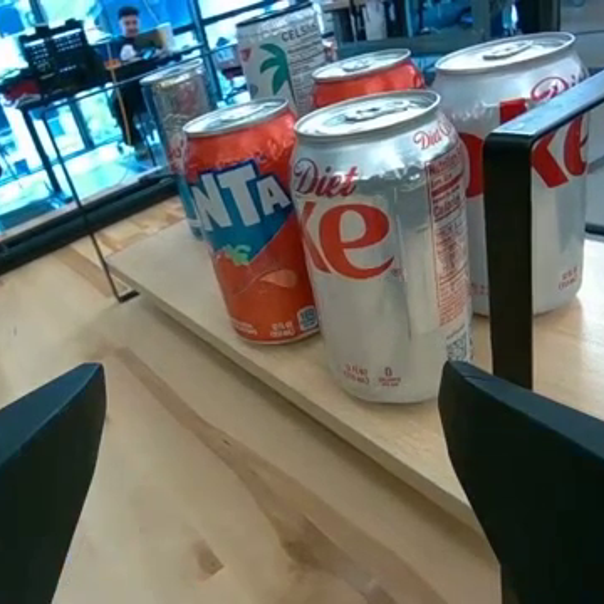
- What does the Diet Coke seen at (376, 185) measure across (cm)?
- The width of the Diet Coke seen at (376, 185) is 6.1 cm.
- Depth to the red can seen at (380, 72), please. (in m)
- The camera sees the red can seen at (380, 72) at a depth of 0.270 m.
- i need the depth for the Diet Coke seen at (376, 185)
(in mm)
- Along the camera's viewing axis, the Diet Coke seen at (376, 185) is 191 mm out.
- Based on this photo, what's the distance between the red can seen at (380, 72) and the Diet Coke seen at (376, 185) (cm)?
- The segment joining the red can seen at (380, 72) and the Diet Coke seen at (376, 185) has a length of 11.0 cm.
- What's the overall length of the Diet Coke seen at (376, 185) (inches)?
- The physical length of the Diet Coke seen at (376, 185) comes to roughly 5.1 in.
